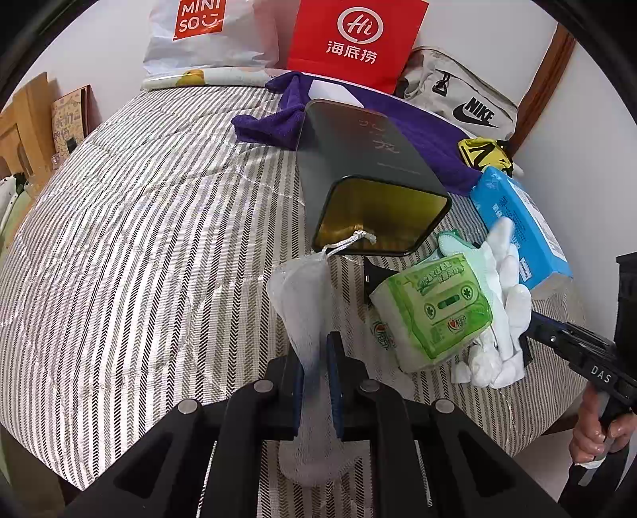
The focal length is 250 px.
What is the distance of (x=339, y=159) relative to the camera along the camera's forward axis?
0.381 ft

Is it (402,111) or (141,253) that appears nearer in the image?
(141,253)

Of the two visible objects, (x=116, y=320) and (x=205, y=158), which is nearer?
(x=116, y=320)

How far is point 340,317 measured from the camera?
5.47 inches

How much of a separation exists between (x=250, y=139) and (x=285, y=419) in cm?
23.7

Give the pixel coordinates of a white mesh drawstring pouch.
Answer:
(299, 290)

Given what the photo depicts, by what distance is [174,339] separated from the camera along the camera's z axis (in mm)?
110

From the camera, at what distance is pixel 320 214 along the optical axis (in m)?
0.131

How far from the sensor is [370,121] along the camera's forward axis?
15.7 centimetres

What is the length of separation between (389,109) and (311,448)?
1.495 ft

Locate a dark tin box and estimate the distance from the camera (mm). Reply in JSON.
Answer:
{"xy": [378, 215], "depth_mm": 134}

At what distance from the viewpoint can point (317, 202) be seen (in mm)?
136

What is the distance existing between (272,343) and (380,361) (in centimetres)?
6.1

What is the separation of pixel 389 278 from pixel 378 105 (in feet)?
1.171

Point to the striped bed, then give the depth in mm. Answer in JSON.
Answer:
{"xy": [139, 238], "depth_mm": 133}

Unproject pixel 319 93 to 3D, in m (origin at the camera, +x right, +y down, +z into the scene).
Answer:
(0.007, -0.239, 0.254)

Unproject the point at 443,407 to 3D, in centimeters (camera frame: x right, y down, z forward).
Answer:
(4.2, 4.3, 6.4)

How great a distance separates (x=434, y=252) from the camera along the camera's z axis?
7.30 inches

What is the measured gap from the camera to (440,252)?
184 mm

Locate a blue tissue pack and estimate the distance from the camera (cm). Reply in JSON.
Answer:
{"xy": [522, 227], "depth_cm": 18.4}

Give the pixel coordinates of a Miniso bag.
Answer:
(203, 36)

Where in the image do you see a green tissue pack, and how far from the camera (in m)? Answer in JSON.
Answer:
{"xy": [433, 307], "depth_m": 0.124}

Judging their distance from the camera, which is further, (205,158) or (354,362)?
(205,158)
